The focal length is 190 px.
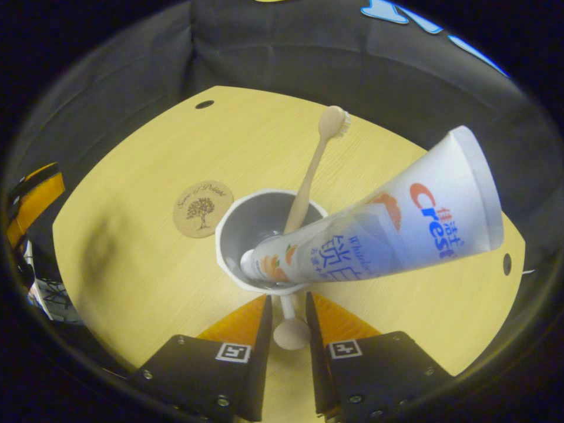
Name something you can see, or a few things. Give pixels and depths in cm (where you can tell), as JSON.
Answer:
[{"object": "desk", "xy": [144, 282], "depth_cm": 20.1}, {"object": "toothbrush", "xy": [314, 164]}]

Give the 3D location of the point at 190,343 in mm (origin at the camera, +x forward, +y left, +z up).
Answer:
(61, 44, -70)

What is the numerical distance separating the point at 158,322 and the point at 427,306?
35.8 centimetres

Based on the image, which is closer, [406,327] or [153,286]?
[406,327]

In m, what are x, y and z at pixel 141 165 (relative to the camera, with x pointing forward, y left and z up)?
(0.325, 0.314, 0.119)

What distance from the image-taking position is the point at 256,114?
38.4 centimetres

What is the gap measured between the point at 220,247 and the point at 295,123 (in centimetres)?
33.6

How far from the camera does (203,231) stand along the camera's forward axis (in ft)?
0.779

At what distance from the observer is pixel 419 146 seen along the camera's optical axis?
1.072 ft

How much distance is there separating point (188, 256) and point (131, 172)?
291 millimetres

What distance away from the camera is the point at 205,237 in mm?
235

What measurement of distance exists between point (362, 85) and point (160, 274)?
0.569 metres

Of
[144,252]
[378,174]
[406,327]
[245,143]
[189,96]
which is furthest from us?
[189,96]

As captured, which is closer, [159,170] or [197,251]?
[197,251]

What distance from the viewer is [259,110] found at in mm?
396

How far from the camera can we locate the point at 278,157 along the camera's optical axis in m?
0.302

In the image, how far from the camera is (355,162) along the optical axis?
0.294m

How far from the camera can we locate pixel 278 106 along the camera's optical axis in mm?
403
